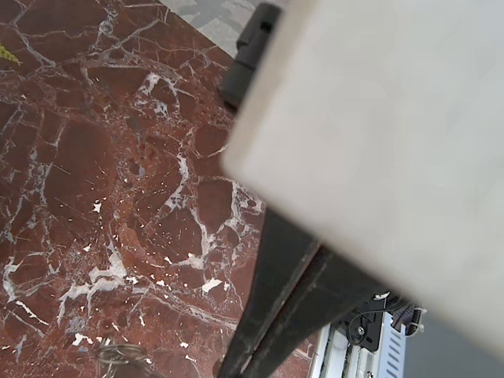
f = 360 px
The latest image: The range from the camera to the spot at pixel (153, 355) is 0.35 metres.
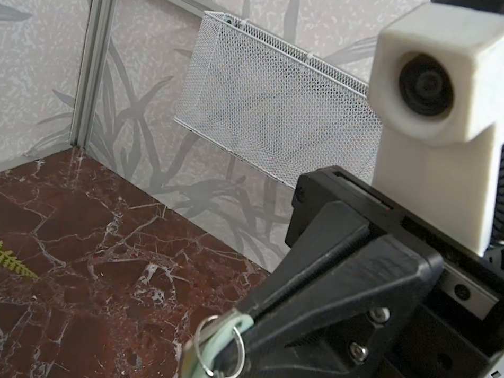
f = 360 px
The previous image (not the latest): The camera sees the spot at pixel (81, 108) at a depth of 0.46 metres.
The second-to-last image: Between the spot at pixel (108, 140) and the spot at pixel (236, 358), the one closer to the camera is the spot at pixel (236, 358).
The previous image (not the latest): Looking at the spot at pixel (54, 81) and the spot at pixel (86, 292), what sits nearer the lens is the spot at pixel (86, 292).
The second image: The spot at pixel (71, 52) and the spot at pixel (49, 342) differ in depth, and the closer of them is the spot at pixel (49, 342).
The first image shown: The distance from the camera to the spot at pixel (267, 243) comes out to 0.10 metres.
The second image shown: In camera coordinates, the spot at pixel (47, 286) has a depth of 0.48 metres.
